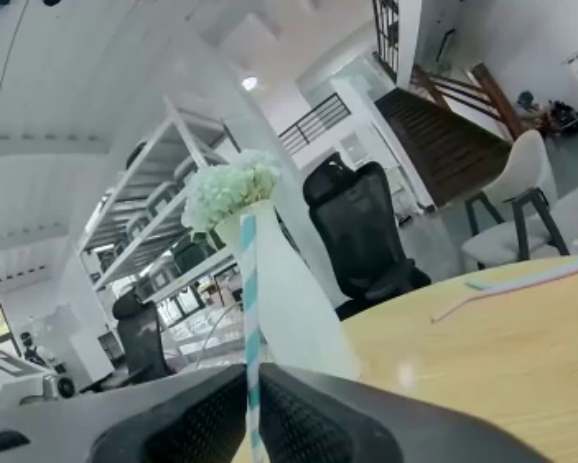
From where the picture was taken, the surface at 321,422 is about 7.0 centimeters away.
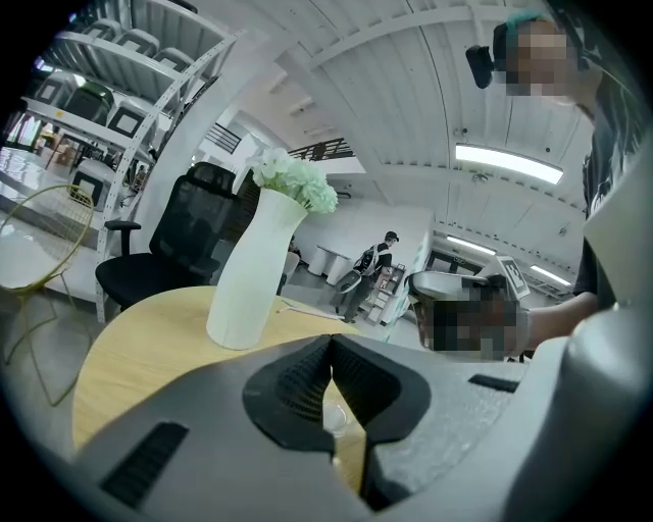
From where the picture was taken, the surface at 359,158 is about 235.9 centimeters away.
